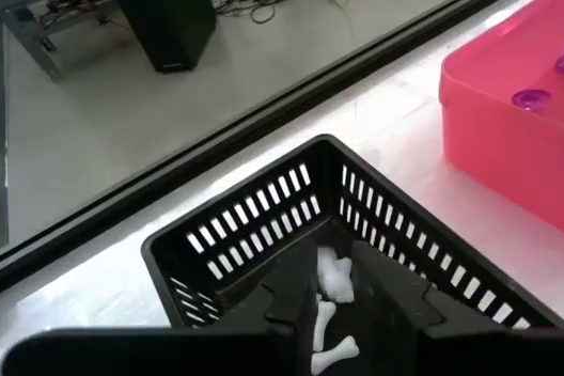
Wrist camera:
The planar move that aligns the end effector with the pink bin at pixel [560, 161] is 11 cm to the right and 2 cm up.
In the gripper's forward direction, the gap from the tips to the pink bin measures 6 cm.
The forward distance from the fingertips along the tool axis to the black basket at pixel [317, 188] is 9 cm.
